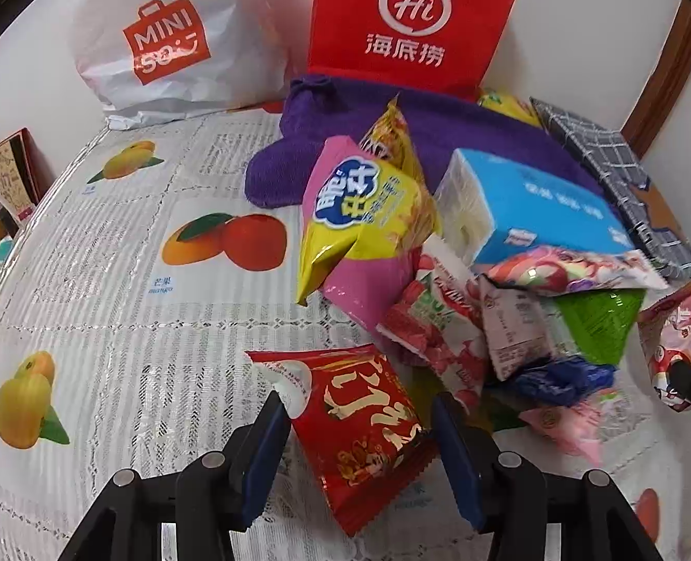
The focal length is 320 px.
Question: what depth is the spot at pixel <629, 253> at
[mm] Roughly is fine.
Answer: 146

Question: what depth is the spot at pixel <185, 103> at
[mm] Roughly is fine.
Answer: 300

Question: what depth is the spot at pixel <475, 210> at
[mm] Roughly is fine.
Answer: 172

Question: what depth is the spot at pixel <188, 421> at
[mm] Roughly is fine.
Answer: 123

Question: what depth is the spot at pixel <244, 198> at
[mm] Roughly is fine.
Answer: 222

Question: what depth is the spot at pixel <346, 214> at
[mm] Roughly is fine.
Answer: 139

